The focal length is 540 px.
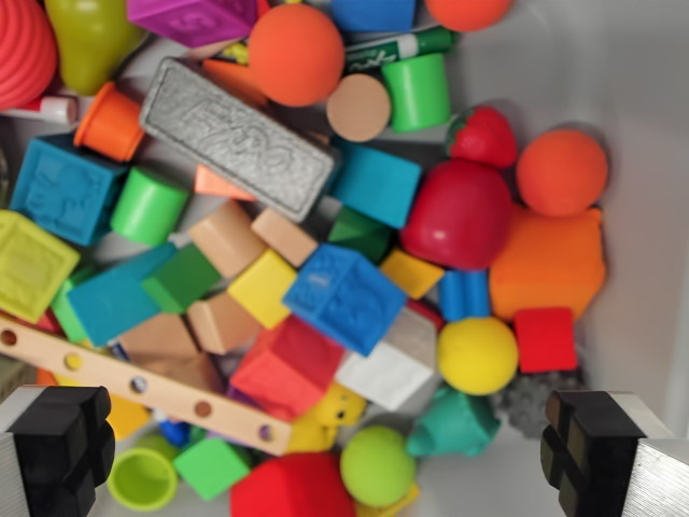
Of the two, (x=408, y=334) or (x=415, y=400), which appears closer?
(x=408, y=334)

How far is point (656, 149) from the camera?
13.13 inches

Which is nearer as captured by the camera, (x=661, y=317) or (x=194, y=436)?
(x=661, y=317)

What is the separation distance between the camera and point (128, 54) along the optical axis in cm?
35.9

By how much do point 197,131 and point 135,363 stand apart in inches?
7.17

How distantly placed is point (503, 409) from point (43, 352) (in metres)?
0.35

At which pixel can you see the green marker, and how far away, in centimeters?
(399, 50), 37.1 centimeters

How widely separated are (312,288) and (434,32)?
190mm

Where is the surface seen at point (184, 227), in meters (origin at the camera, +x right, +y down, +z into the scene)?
(-0.129, -0.025, 0.420)

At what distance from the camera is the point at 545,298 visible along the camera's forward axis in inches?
16.07

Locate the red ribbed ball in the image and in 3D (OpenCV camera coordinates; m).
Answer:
(22, 50), at (-0.197, -0.125, 0.327)

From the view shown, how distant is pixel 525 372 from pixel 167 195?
11.60 inches

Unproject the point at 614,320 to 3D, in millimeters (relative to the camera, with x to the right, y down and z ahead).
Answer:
(189, 43, 396)

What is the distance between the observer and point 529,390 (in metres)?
0.41

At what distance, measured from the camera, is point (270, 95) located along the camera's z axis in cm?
34.2

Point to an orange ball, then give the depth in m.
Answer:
[296,54], 0.319 m

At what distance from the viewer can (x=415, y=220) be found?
1.197 ft

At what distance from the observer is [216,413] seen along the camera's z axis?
1.303 ft

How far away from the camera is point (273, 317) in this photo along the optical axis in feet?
1.31
